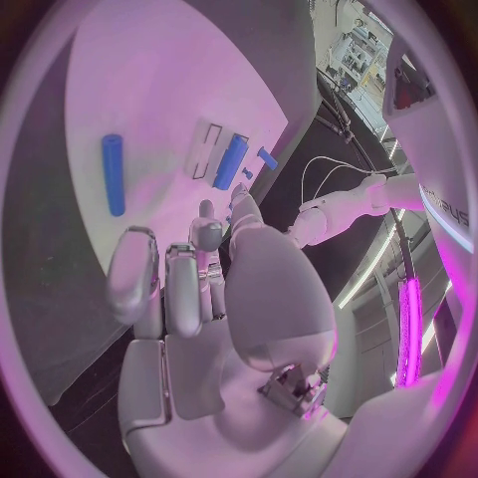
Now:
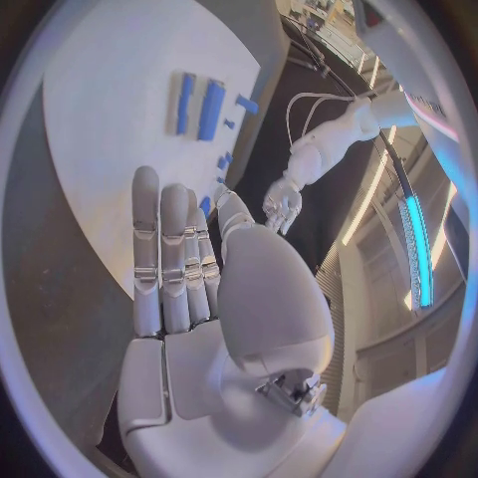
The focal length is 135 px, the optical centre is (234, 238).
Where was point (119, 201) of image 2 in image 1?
[128, 222]
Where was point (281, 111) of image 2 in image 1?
[298, 170]
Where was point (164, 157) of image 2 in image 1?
[178, 194]
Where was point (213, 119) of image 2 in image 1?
[231, 171]
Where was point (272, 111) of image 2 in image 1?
[290, 166]
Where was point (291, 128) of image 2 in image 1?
[304, 189]
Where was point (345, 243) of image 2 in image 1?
[341, 307]
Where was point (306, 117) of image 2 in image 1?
[321, 181]
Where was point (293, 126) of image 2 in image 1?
[306, 188]
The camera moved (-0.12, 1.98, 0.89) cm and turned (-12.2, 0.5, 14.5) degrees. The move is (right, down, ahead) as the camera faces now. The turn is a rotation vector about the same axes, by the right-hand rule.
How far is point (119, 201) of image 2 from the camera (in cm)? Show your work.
In image 1: (128, 222)
Lens distortion: too large to triangulate
Depth by eye ≈ 10.1 cm
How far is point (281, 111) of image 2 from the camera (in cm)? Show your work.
In image 1: (298, 170)
Lens distortion: too large to triangulate
Depth by eye ≈ 57.3 cm
